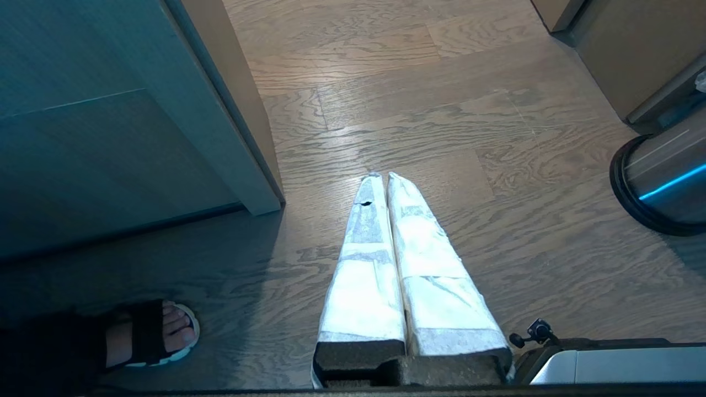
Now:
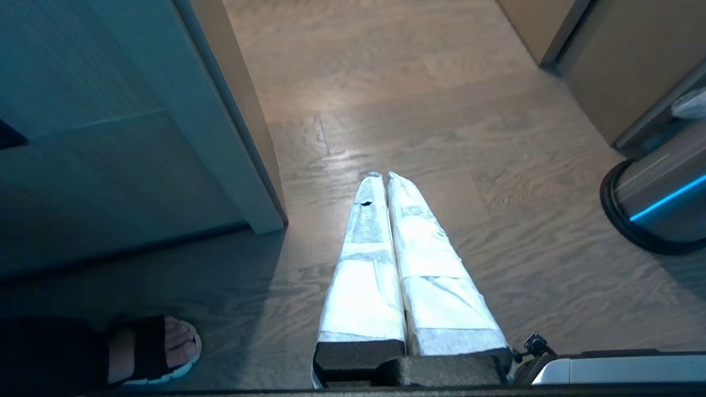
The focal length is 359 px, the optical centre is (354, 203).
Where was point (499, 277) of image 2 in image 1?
[502, 258]
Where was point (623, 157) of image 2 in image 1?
[636, 134]
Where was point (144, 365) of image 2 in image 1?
[142, 351]
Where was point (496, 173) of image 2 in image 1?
[501, 150]
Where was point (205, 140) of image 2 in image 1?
[192, 122]
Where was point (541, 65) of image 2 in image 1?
[553, 32]
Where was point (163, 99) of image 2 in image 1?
[142, 79]
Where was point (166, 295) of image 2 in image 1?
[162, 278]
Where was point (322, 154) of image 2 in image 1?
[320, 130]
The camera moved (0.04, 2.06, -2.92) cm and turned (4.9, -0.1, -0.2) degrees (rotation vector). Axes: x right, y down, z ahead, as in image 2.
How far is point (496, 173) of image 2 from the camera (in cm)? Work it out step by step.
Match in image 1: (501, 150)
Lens distortion: small
Corrected for the turn = (501, 150) rotated by (-4.9, 0.1, 0.2) degrees = (501, 182)
Shift in y = 182 - 173 = 9 px, too small to triangulate
Depth ≈ 84.6 cm
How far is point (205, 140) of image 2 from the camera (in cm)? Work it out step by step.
Match in image 1: (192, 122)
Lens distortion: small
Corrected for the turn = (192, 122) rotated by (-4.9, 0.1, 0.2) degrees = (195, 153)
Shift in y = 153 - 140 = 13 px
Pixels from centre = 153 - 203 = -50 px
Depth = (focal length × move down - pixels from centre × move ahead) / shift = (359 × 2.06 - (-50) × (-2.92)) / 13 = (739.54 - 146) / 13 = 593.54 / 13 = 45.7 cm
